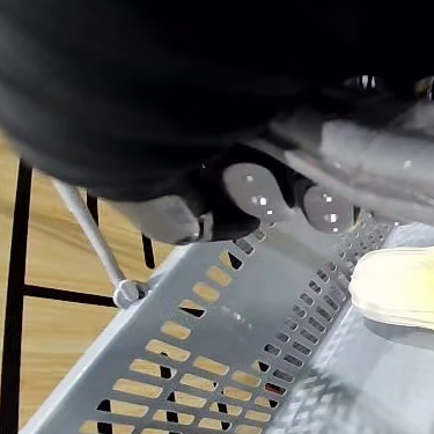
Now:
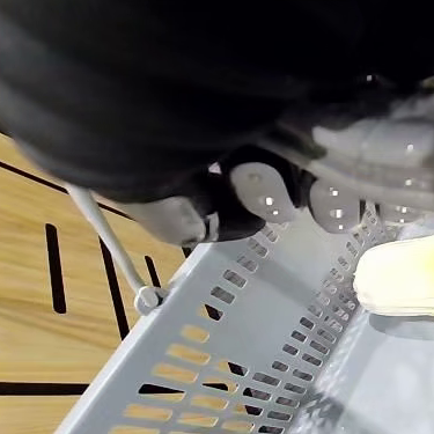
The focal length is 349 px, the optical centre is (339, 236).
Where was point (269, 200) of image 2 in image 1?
on the gripper
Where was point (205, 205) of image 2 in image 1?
on the gripper
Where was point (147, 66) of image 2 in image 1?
on the gripper
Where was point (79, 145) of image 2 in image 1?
on the gripper
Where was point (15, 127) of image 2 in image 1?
on the gripper
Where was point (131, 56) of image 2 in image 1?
on the gripper
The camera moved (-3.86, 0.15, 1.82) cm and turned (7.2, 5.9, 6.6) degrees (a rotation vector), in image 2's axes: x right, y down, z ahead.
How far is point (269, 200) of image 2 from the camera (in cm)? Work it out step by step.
In image 1: it moves with the camera, so can't triangulate
Estimated depth ≈ 8.8 cm
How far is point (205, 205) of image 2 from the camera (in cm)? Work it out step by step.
In image 1: it moves with the camera, so can't triangulate
Estimated depth ≈ 8.7 cm
